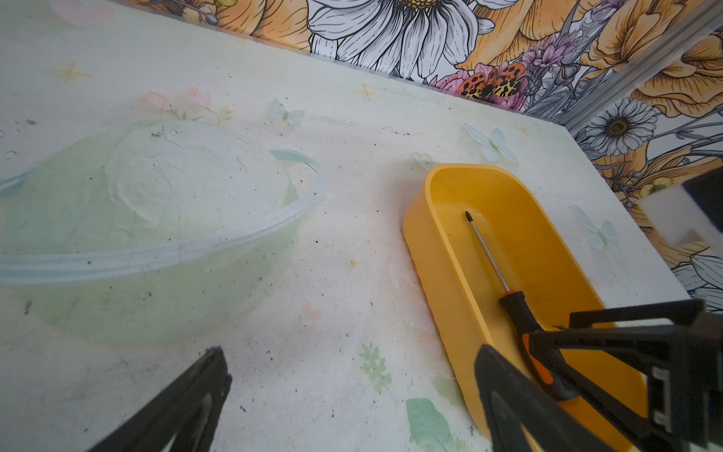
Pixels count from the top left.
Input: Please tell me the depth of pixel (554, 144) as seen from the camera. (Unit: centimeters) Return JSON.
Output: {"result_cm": 56.4}
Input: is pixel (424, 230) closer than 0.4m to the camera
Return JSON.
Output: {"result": true}
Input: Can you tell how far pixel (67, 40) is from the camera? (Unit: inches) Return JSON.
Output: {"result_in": 9.8}
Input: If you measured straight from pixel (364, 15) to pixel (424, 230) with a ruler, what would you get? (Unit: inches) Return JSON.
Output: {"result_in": 13.4}
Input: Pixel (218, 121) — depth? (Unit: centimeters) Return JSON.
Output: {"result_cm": 26.7}
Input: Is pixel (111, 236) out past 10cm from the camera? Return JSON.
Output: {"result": true}
